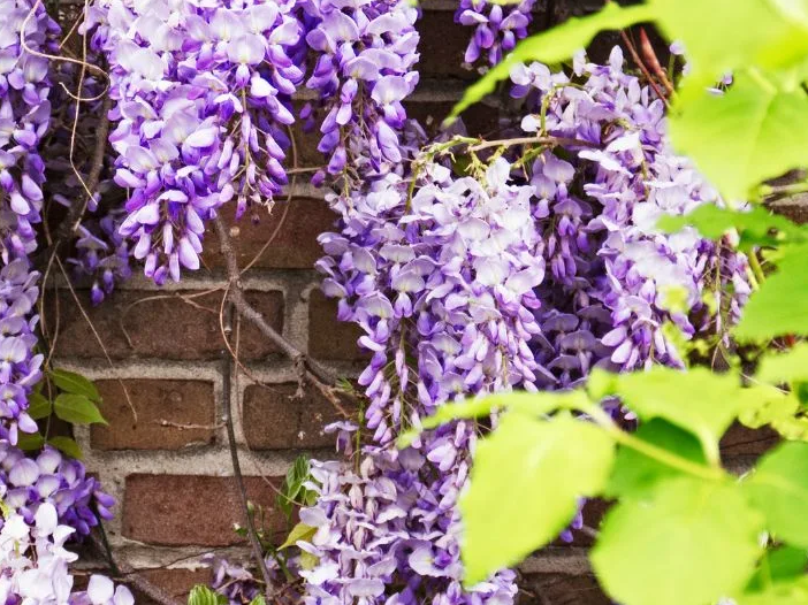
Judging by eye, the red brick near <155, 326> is 196 cm from the camera.
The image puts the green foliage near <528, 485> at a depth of 89 cm.
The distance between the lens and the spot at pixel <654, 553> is 88 cm.
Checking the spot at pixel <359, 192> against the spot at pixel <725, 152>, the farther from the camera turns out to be the spot at pixel <359, 192>.
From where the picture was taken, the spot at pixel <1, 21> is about 171 cm away.
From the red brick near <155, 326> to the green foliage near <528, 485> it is 108 cm.
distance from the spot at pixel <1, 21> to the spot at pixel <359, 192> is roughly 30 cm
